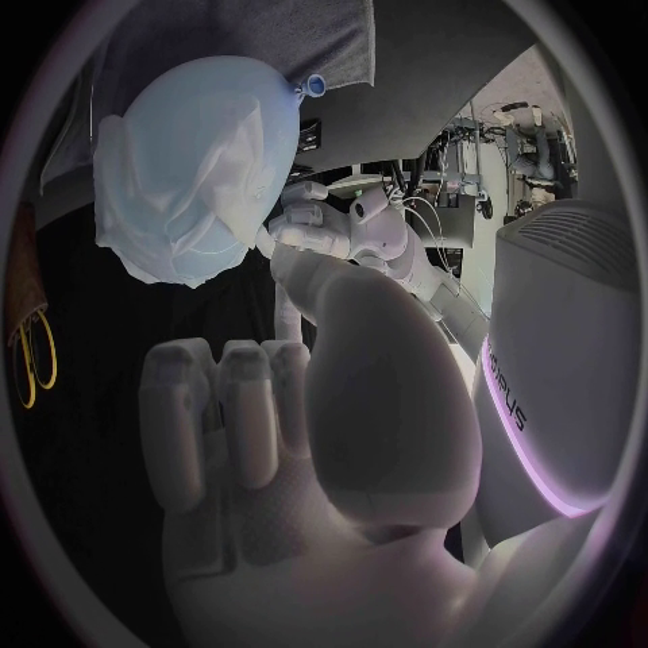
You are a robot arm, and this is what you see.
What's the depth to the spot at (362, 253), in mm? 310
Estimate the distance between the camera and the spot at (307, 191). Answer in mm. 219
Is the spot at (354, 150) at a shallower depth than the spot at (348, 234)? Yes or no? No
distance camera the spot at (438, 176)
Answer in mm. 831
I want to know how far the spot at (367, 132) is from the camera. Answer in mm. 309
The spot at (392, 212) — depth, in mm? 272
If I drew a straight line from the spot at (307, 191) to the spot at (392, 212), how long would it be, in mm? 150
